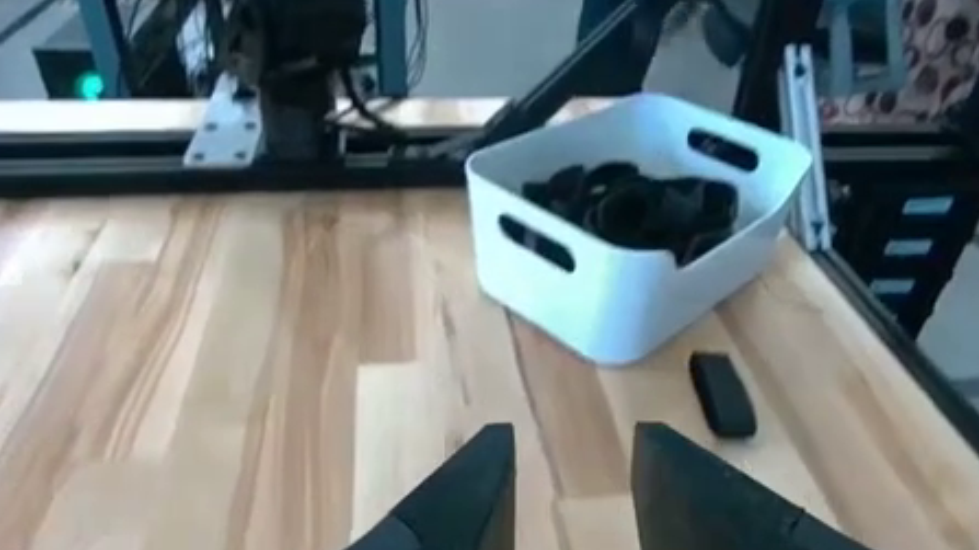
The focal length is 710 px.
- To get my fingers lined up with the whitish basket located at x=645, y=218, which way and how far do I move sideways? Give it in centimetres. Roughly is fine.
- Right by 7 cm
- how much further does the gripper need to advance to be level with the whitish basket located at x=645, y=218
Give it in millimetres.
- 331 mm
